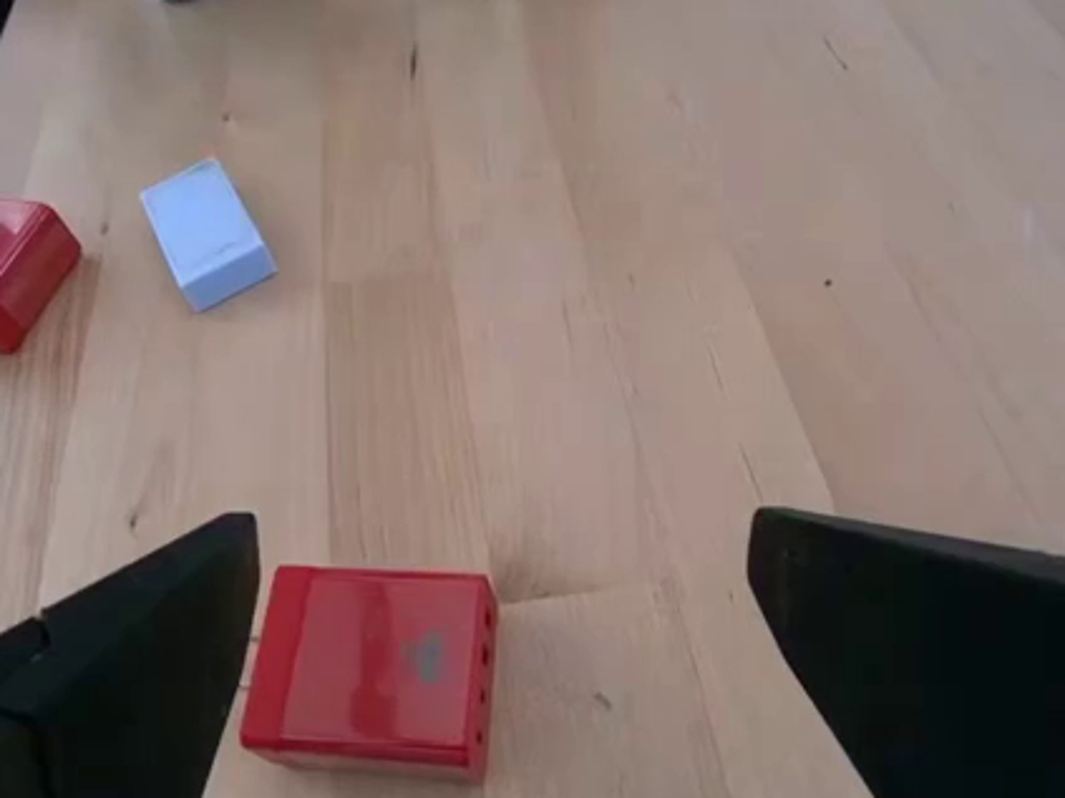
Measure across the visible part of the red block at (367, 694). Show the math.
Real size ≈ 4.5 cm
Opposite edges: (361, 766), (379, 570)
Size in pixels = sqrt((379 - 361)^2 + (766 - 570)^2) = 197 px
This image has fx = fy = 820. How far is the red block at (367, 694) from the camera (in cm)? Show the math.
Distance = focal length * real size / size in pixels = 820 * 4.5 / 197 = 18.7 cm
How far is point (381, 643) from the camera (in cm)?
19.5
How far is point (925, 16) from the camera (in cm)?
31.9
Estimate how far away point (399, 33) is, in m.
0.380
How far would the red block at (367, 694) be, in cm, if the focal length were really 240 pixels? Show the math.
Distance = focal length * real size / size in pixels = 240 * 4.5 / 197 = 5.5 cm
